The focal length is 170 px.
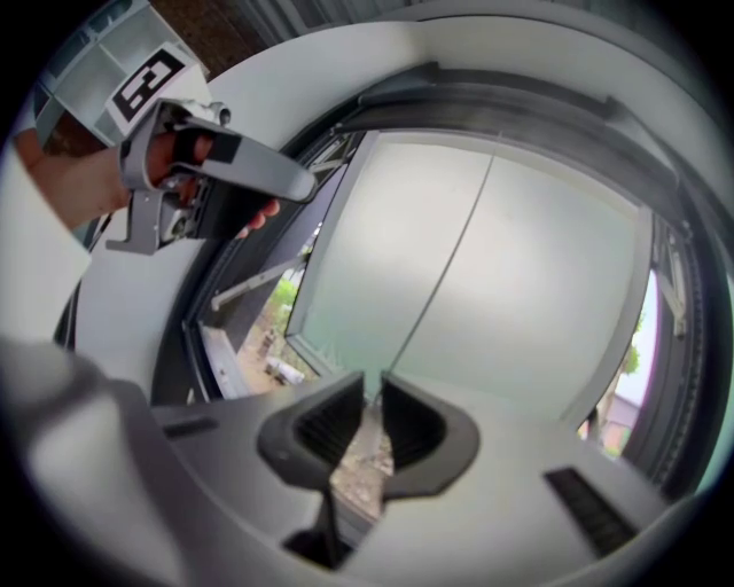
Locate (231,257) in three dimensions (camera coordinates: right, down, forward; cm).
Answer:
(-30.6, -6.7, 31.6)

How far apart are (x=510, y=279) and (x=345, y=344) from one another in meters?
0.432

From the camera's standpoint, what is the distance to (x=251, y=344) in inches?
71.50

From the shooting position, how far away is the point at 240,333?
0.490 meters

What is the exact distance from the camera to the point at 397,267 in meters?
0.410

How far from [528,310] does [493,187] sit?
0.273 meters

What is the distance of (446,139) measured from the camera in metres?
0.357

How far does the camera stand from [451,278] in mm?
347

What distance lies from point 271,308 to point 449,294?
7.381ft

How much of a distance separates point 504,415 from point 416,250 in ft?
1.372

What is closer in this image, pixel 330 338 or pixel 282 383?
pixel 330 338

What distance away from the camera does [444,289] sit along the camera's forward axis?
0.353m

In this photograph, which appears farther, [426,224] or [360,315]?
[360,315]

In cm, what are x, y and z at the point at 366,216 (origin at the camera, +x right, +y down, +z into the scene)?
(-1.1, -20.3, 46.6)

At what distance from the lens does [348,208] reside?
50.2 centimetres

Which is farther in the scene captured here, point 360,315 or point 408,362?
point 360,315

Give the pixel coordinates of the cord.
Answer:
(453, 252)

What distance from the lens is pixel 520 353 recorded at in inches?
10.49
